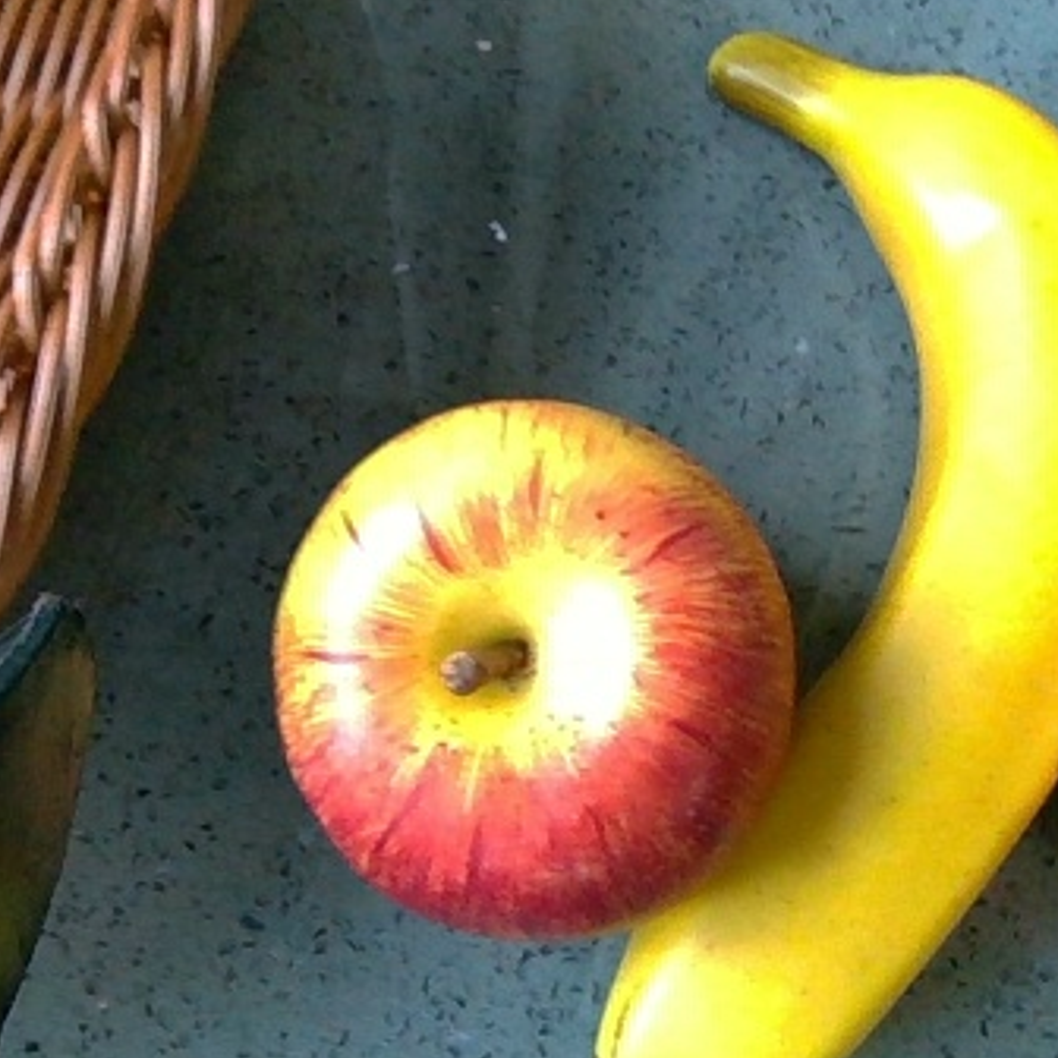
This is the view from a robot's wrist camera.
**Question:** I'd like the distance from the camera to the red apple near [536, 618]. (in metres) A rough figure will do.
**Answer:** 0.16

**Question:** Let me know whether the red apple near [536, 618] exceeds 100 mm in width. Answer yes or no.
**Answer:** no

